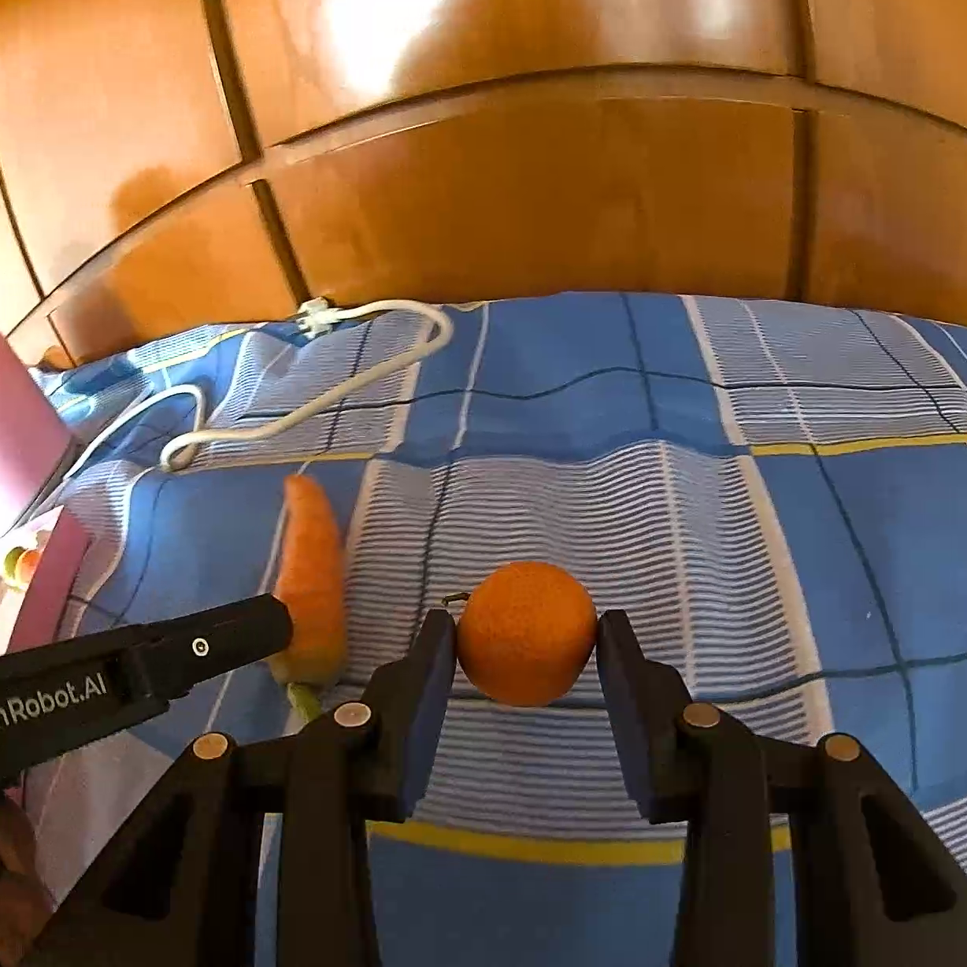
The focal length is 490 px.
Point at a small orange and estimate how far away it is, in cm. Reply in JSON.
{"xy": [528, 624], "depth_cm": 11.1}
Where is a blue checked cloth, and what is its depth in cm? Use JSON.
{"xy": [896, 531], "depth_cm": 15.5}
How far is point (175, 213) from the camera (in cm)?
28.3
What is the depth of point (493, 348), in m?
0.276
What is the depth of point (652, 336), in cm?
25.6
